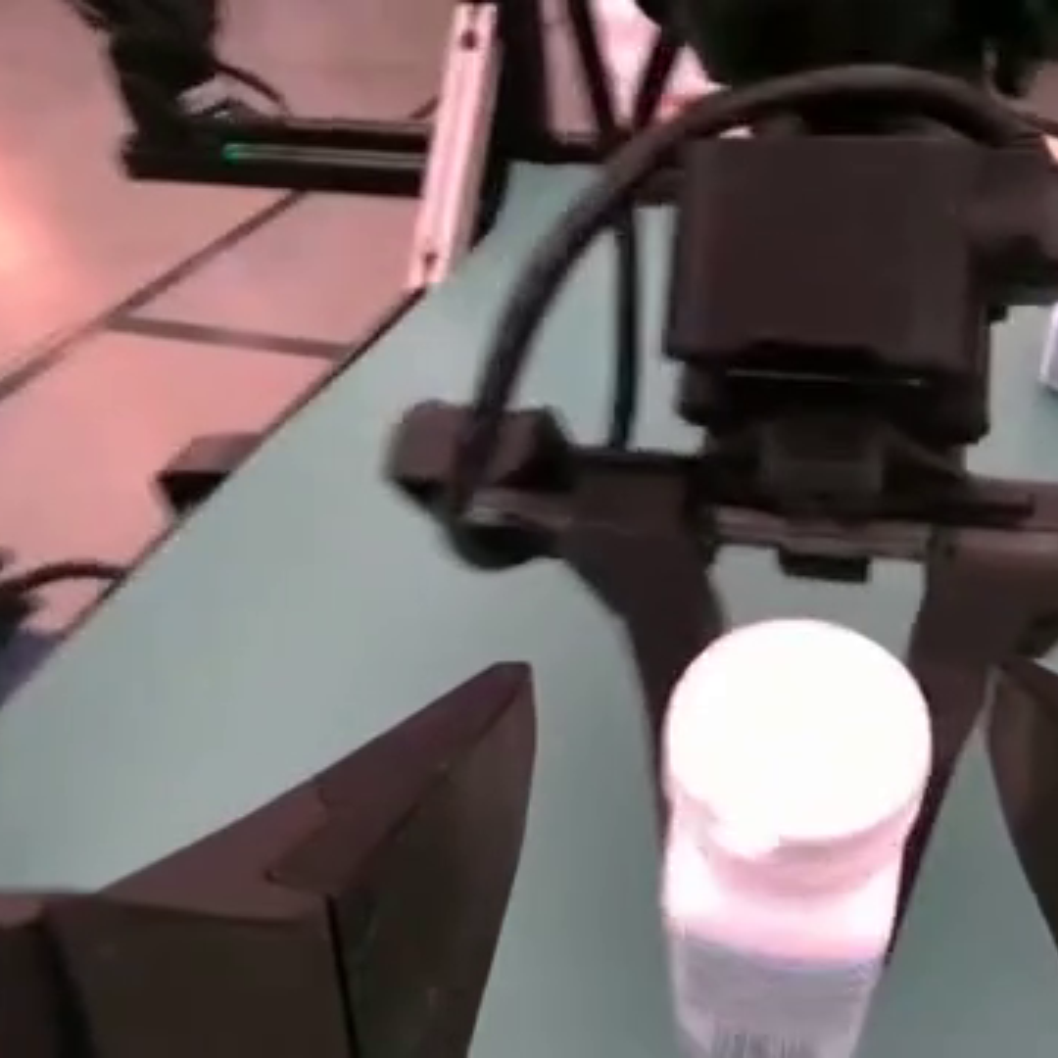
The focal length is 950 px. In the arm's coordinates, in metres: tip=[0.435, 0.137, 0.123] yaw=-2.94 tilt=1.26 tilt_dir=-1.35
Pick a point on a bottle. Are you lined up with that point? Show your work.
Bottle: at (794, 780)
Spot straight below the gripper: (755, 828)
Error right in the picture ≈ 0.006 m
Error up in the picture ≈ 0.007 m
Picture right, in the arm's axes = (cos(yaw), sin(yaw)) = (cos(-2.94), sin(-2.94)) = (-0.980, -0.200)
Picture up, in the arm's axes = (-sin(yaw), cos(yaw)) = (0.200, -0.980)
Move = error right × picture right + error up × picture up = 0.006 × (-0.980, -0.200) + 0.007 × (0.200, -0.980) = (-0.004, -0.008) m
New position = tip + move = (0.435, 0.137) + (-0.004, -0.008) = (0.431, 0.129) m
Length of the move = √((-0.004)² + (-0.008)²) = 0.009 m
Lined up (within 0.02 m)? 0.009 < 0.02, so yes
